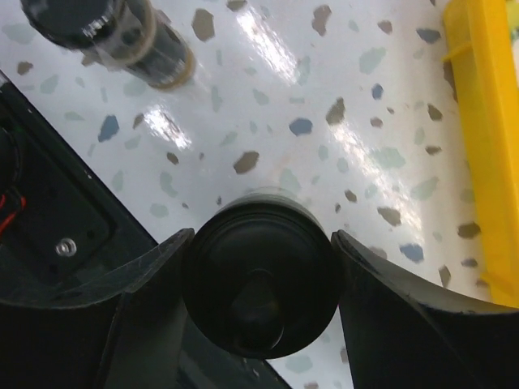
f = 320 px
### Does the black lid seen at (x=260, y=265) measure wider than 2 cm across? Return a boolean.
True

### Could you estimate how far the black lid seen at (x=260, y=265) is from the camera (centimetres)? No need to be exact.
11 cm.

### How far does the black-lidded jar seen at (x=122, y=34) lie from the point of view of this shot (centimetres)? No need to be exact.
13 cm.

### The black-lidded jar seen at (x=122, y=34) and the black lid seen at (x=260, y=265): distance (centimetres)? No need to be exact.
11 cm.

